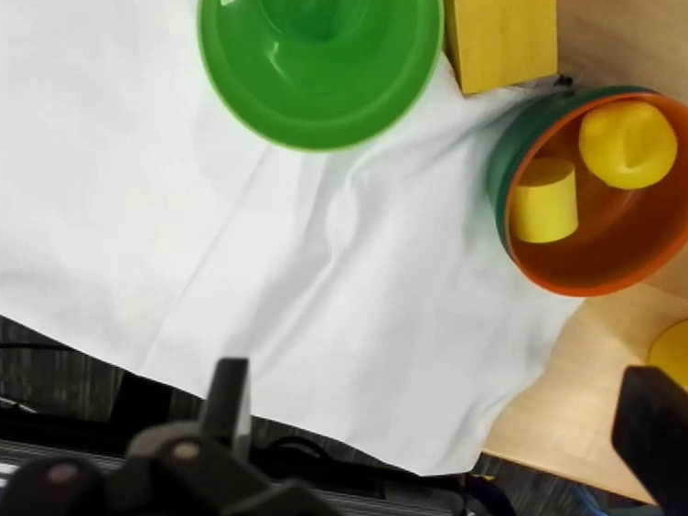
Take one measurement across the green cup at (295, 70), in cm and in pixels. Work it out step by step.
Actual size: about 8.8 cm
Edge pixels: (207, 70), (433, 70)
Size in pixels = 433 - 207 = 226 px
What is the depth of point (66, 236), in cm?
43.3
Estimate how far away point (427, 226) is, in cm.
44.0
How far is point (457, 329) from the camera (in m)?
0.482
